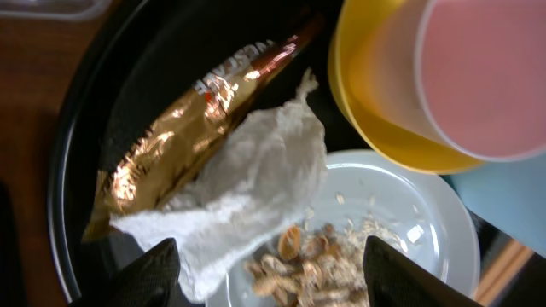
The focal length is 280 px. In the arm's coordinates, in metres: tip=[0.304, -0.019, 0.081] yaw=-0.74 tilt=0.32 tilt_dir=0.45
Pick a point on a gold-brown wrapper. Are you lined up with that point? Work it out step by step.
Gold-brown wrapper: pixel (164, 161)
Spot straight below the gripper: (261, 211)
Error right in the picture ≈ -0.051 m
Error up in the picture ≈ 0.020 m
Picture right, in the arm's axes = (cos(yaw), sin(yaw)) = (cos(-0.74), sin(-0.74)) = (0.738, -0.674)
Picture up, in the arm's axes = (-sin(yaw), cos(yaw)) = (0.674, 0.738)
Move = error right * picture right + error up * picture up = -0.051 * (0.738, -0.674) + 0.020 * (0.674, 0.738) = (-0.024, 0.049) m
Goal = tip + move = (0.304, -0.019) + (-0.024, 0.049) = (0.280, 0.030) m
Distance to move = sqrt((-0.024)^2 + 0.049^2) = 0.055 m
Lined up (within 0.02 m)? 0.055 >= 0.02, so no
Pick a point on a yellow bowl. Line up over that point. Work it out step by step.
Yellow bowl: pixel (418, 153)
Spot straight below the gripper: (261, 211)
Error right in the picture ≈ 0.082 m
Error up in the picture ≈ 0.027 m
Picture right, in the arm's axes = (cos(yaw), sin(yaw)) = (cos(-0.74), sin(-0.74)) = (0.738, -0.674)
Picture up, in the arm's axes = (-sin(yaw), cos(yaw)) = (0.674, 0.738)
Move = error right * picture right + error up * picture up = 0.082 * (0.738, -0.674) + 0.027 * (0.674, 0.738) = (0.079, -0.035) m
Goal = tip + move = (0.304, -0.019) + (0.079, -0.035) = (0.383, -0.054) m
Distance to move = sqrt(0.079^2 + (-0.035)^2) = 0.086 m
Lined up already (within 0.02 m)? 0.086 >= 0.02, so no
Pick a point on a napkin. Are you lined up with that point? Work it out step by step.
Napkin: pixel (247, 197)
Spot straight below the gripper: (261, 211)
Error right in the picture ≈ -0.006 m
Error up in the picture ≈ 0.007 m
Picture right, in the arm's axes = (cos(yaw), sin(yaw)) = (cos(-0.74), sin(-0.74)) = (0.738, -0.674)
Picture up, in the arm's axes = (-sin(yaw), cos(yaw)) = (0.674, 0.738)
Move = error right * picture right + error up * picture up = -0.006 * (0.738, -0.674) + 0.007 * (0.674, 0.738) = (0.000, 0.009) m
Goal = tip + move = (0.304, -0.019) + (0.000, 0.009) = (0.304, -0.010) m
Distance to move = sqrt(0.000^2 + 0.009^2) = 0.009 m
Lined up (within 0.02 m)? 0.009 < 0.02, so yes
